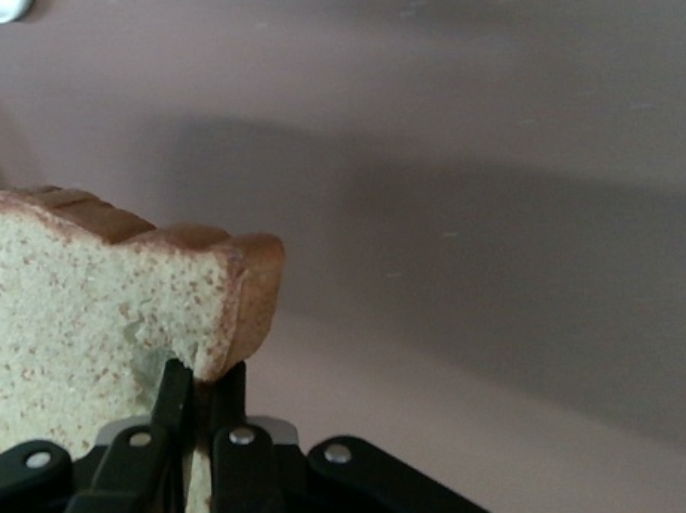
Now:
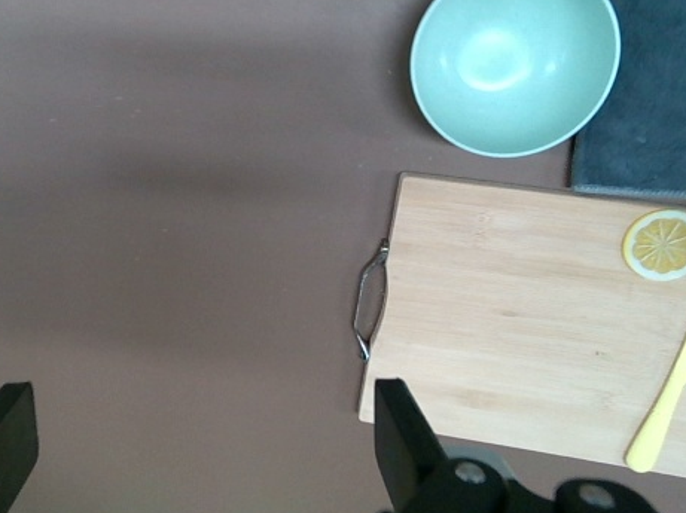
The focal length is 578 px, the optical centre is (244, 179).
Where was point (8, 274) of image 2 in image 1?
hidden
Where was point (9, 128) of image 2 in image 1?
[195, 42]
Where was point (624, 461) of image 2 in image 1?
out of view
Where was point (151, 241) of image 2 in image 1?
[417, 251]
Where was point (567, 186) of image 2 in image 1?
out of view
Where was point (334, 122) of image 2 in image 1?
out of view
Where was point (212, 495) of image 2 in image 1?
out of view
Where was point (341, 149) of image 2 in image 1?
out of view
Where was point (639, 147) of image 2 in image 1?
out of view
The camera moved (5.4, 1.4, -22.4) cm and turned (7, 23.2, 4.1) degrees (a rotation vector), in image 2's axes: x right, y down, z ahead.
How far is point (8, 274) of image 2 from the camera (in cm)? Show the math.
Match in image 1: hidden, so can't triangulate
Estimated depth ~ 54.8 cm
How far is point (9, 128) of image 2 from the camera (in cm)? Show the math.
Match in image 1: (195, 42)
Lens distortion: small
Without the rotation = (195, 42) rotated by (-7, -23.2, -4.1) degrees = (-69, 116)
Parallax in x = -69 - 9 = -78 px
Pixels from centre = -69 - 244 = -313 px
Depth = (focal length * move right - pixels from centre * move ahead) / parallax = (578 * 5.4 - (-313) * (-22.4)) / (-78) = (3121.2 - 7011.2) / (-78) = -3890 / (-78) = 49.9 cm
